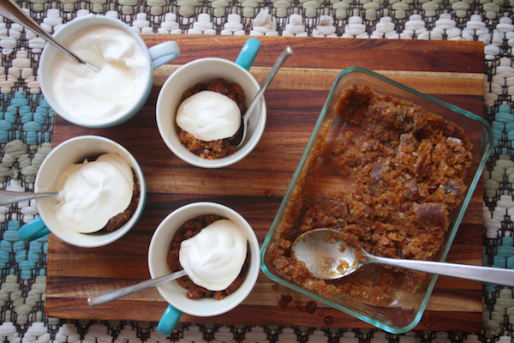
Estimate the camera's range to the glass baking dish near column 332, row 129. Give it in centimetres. 48 centimetres or so.
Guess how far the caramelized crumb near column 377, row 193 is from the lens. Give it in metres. 0.47 metres or so.
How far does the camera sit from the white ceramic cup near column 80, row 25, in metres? That's 0.43 metres.
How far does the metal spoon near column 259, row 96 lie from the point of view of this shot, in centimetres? The camera is 41 centimetres from the metal spoon near column 259, row 96.
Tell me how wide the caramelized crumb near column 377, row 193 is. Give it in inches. About 6 inches.
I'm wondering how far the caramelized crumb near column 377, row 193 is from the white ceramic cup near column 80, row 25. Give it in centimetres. Roughly 34 centimetres.
